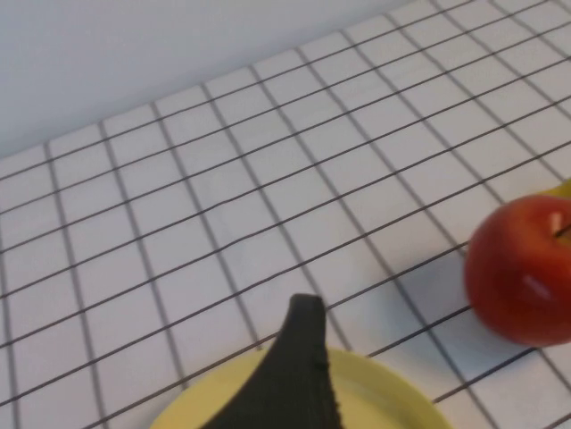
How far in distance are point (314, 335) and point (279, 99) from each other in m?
0.43

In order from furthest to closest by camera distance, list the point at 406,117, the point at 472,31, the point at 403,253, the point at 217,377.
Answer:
1. the point at 472,31
2. the point at 406,117
3. the point at 403,253
4. the point at 217,377

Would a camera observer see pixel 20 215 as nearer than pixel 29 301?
No

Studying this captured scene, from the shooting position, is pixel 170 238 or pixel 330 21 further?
pixel 330 21

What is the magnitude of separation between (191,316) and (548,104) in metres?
0.33

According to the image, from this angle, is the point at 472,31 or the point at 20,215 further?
the point at 472,31

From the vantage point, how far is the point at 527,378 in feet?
1.02

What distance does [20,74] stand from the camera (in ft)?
1.47

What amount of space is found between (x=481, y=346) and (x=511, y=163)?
15.7cm

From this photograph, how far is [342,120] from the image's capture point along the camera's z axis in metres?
0.47

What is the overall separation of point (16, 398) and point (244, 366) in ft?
0.51

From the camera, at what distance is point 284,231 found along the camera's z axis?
16.07 inches

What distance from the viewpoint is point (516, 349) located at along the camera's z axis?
323mm

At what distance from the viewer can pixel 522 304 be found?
0.28 metres

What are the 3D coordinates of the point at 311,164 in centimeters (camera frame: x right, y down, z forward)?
(2.5, -4.7, 44.7)

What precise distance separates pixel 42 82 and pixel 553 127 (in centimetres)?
42.0

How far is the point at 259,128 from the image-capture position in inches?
19.10

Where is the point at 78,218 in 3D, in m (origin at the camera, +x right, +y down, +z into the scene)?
(-0.169, -0.003, 0.448)

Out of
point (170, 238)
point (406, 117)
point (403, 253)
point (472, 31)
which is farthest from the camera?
point (472, 31)

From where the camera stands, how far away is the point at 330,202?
1.374 ft

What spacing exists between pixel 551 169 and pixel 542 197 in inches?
4.86

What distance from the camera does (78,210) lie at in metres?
0.45

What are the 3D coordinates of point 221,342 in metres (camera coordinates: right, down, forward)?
(-0.040, 0.080, 0.357)
